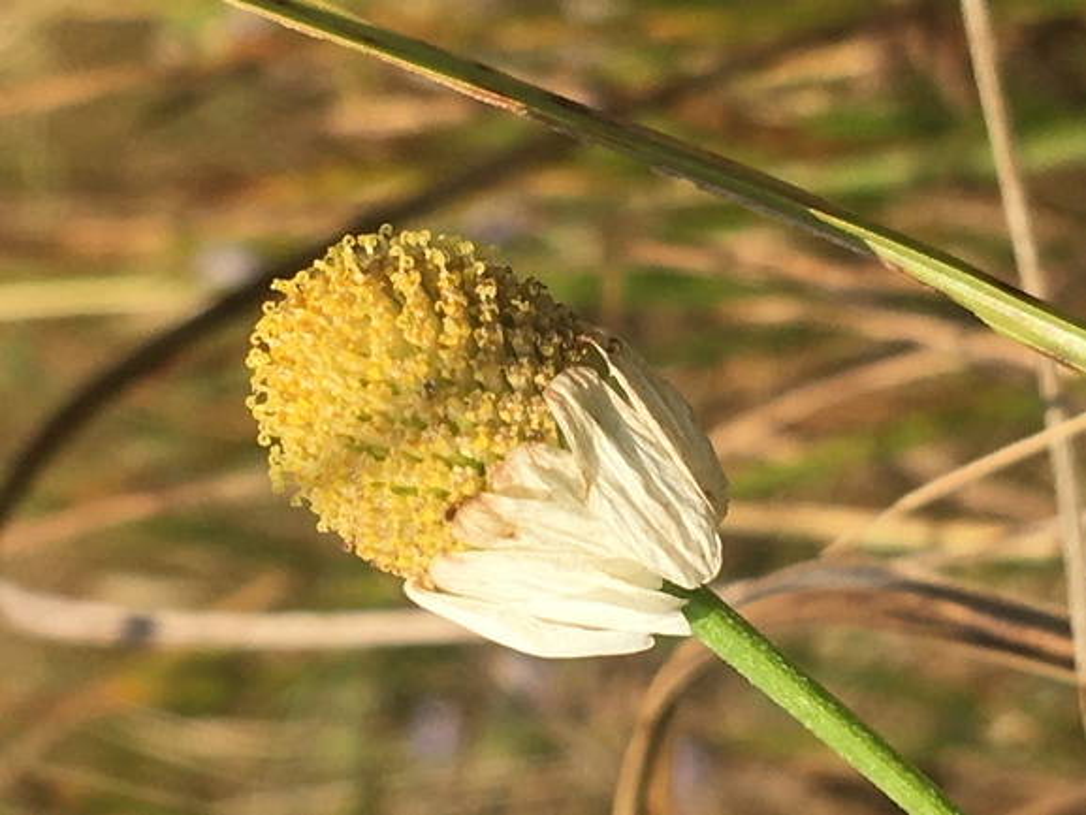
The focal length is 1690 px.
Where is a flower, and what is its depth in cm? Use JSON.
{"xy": [488, 447], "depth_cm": 5.2}
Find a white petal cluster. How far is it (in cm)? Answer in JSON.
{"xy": [588, 524], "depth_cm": 5.3}
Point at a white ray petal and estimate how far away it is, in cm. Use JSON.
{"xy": [565, 590], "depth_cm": 5.3}
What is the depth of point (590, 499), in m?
0.05
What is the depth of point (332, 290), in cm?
5.2
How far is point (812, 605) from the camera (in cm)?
7.0
